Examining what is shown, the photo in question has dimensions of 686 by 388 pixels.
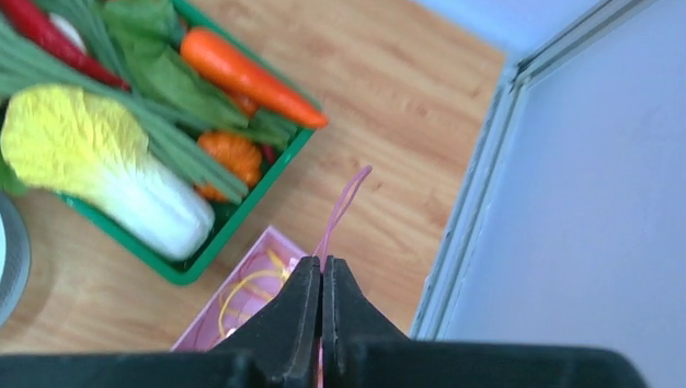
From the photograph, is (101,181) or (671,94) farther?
(671,94)

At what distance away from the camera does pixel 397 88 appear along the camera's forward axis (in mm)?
641

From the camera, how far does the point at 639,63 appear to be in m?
0.52

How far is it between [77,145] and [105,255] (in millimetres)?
135

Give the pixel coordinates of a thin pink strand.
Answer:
(344, 201)

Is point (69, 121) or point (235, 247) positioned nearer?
point (69, 121)

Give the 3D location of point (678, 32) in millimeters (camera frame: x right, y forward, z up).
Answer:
(335, 489, 161)

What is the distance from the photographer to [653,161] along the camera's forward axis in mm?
437

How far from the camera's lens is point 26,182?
0.41 m

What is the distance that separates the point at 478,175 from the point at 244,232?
333 mm

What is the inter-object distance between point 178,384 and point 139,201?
1.455 ft

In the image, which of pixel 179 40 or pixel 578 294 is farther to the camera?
pixel 179 40

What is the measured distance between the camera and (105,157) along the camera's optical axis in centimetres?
42.1

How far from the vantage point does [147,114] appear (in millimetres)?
450

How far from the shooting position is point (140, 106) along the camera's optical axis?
1.484 ft

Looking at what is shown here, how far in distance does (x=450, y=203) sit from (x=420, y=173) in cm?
5.6

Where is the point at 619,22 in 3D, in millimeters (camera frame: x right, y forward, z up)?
(335, 591, 207)

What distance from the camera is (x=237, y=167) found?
1.593 ft
